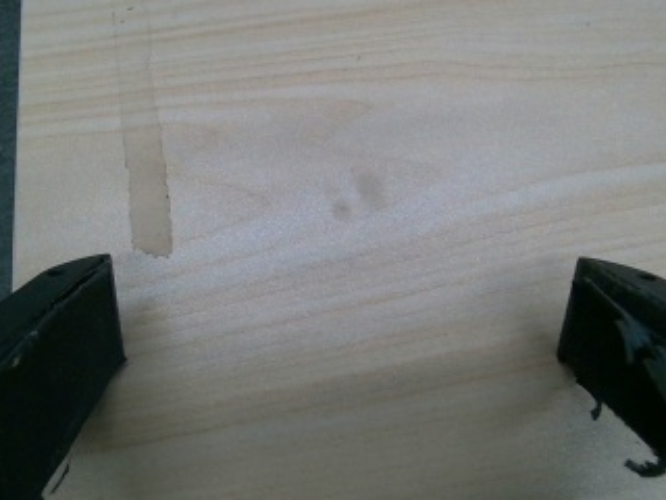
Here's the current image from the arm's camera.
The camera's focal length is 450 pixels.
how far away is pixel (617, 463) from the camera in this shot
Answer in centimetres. That's 10 cm.
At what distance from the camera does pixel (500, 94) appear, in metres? Its depth is about 0.12 m.
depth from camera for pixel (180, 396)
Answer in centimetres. 9 cm from the camera.
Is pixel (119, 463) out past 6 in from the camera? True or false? False
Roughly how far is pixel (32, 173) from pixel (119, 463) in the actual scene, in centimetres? Just about 7 cm.
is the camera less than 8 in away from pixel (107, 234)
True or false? True
